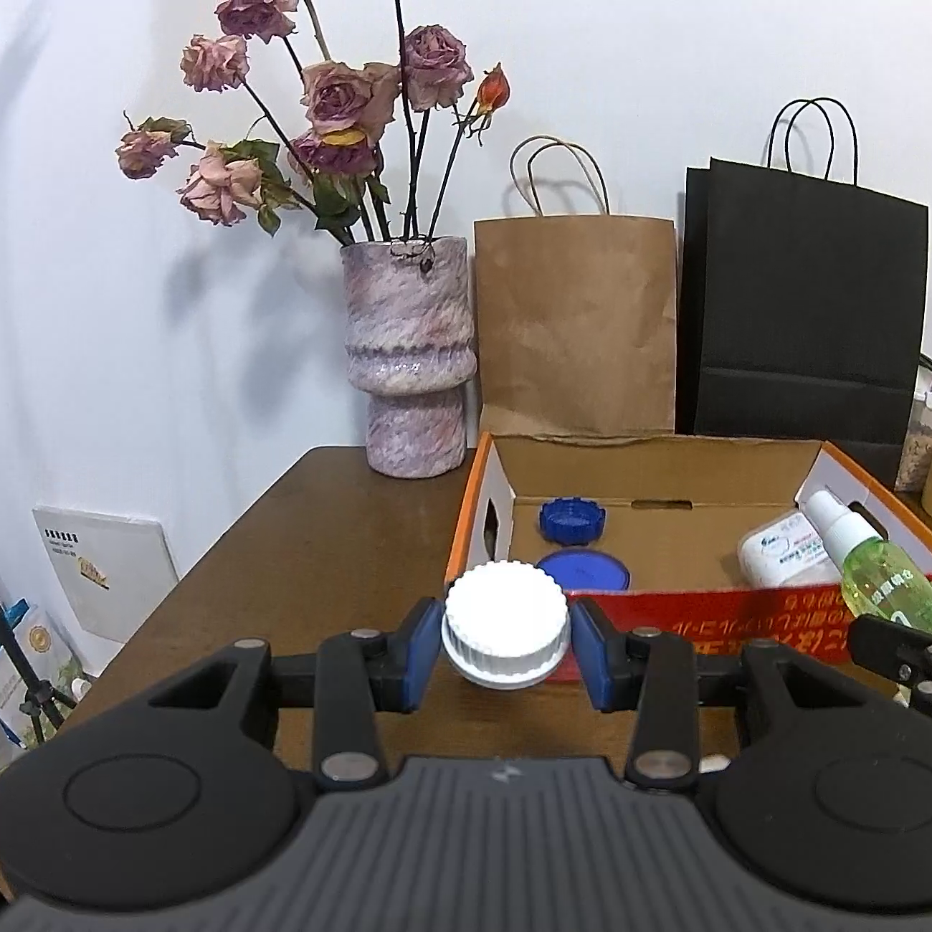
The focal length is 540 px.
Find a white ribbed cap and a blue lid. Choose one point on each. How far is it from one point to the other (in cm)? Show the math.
White ribbed cap: pixel (505, 613), depth: about 15.0 cm
Blue lid: pixel (573, 522), depth: about 42.5 cm
Offset across the image: about 5.3 cm
Depth offset = 42.5 - 15.0 = 27.5 cm
Total distance = sqrt(offset across the image^2 + depth offset^2) = sqrt(5.3^2 + 27.5^2) = 28.0 cm
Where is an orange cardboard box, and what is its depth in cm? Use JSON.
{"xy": [680, 500], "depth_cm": 49.1}
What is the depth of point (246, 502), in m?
0.73
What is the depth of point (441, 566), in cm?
41.1
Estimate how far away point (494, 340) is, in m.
0.55
